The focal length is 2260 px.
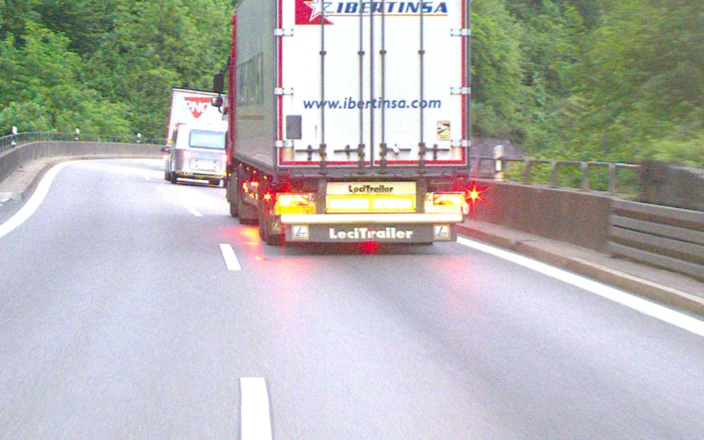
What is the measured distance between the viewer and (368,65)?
2824 centimetres

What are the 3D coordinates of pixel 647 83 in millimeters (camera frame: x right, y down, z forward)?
(7321, -3362, 56107)

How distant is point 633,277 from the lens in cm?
2368

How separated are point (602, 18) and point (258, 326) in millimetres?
39981

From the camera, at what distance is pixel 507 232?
112 ft

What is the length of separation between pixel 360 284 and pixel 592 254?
16.5 ft

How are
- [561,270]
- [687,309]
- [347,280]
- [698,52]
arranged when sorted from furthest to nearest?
1. [698,52]
2. [561,270]
3. [347,280]
4. [687,309]

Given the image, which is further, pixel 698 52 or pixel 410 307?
pixel 698 52

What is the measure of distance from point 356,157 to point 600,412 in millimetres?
15311

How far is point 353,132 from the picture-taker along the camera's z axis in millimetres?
28274

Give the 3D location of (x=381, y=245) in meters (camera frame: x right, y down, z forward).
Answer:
(0.37, 0.31, 28.50)

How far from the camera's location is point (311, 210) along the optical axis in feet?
93.3

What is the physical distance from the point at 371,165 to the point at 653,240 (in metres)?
4.15

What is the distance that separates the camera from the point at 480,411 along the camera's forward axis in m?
13.1

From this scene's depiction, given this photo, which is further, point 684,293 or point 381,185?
point 381,185

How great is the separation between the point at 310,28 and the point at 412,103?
1.59 meters

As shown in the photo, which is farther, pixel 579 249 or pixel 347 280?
pixel 579 249

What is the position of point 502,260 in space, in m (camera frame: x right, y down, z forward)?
(1.90, 0.51, 28.47)

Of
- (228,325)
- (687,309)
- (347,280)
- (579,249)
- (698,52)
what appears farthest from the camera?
(698,52)

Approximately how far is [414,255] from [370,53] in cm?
291

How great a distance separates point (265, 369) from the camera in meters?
15.3

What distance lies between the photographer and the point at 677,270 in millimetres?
24556

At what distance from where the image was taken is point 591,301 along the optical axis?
21.9 m
